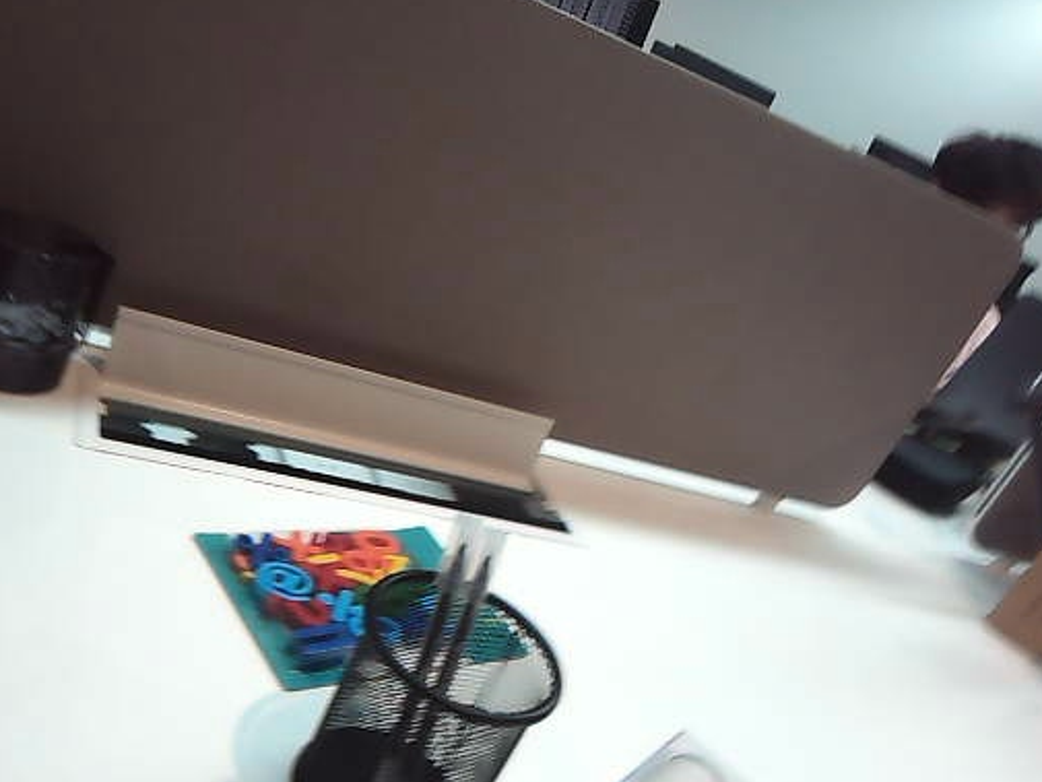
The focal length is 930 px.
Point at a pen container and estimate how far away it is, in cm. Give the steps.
Location: (434, 704)
Edges: (337, 693), (501, 765)
Apparent size = sqrt((501 - 337)**2 + (765 - 693)**2) = 179 px
Actual size ~ 7.3 cm
Depth = focal length * actual size / apparent size = 930 * 7.3 / 179 = 37.9 cm
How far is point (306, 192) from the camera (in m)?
0.679
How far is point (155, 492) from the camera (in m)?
0.573
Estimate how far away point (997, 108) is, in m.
4.597
